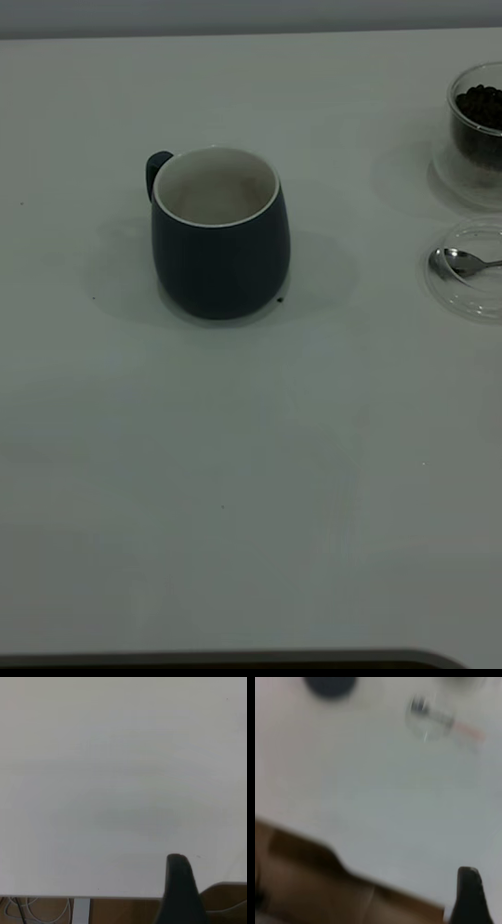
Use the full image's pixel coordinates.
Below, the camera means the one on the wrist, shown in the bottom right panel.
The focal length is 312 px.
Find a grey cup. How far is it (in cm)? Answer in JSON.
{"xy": [330, 685], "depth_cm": 53.8}
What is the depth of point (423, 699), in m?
0.55
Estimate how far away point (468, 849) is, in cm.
48.9
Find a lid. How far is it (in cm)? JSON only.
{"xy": [427, 720], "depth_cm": 53.7}
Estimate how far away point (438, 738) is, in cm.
53.1
